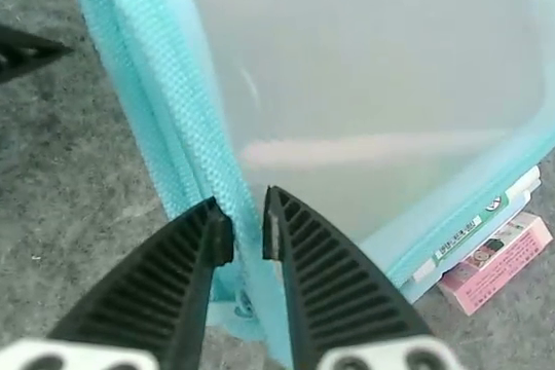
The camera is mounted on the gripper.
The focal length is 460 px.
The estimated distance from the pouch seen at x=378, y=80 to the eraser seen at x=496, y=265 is 11cm.
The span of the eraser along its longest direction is 6cm.
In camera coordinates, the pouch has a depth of 20cm.
